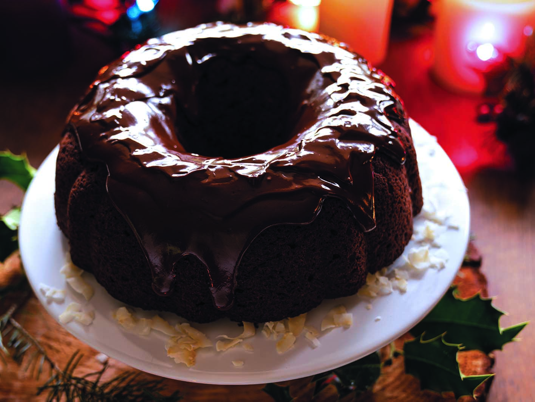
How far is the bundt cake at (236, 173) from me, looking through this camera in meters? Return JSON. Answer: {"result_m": 0.524}
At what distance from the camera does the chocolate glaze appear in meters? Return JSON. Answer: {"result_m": 0.521}
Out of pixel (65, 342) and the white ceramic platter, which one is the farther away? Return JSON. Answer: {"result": "pixel (65, 342)"}
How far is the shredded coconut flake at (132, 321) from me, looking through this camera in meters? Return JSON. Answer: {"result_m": 0.546}
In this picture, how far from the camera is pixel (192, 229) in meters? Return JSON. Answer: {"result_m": 0.515}
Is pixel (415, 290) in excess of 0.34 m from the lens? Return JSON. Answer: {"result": true}
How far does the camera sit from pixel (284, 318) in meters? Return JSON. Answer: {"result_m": 0.548}
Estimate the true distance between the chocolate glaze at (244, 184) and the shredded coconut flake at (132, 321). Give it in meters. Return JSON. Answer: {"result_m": 0.117}
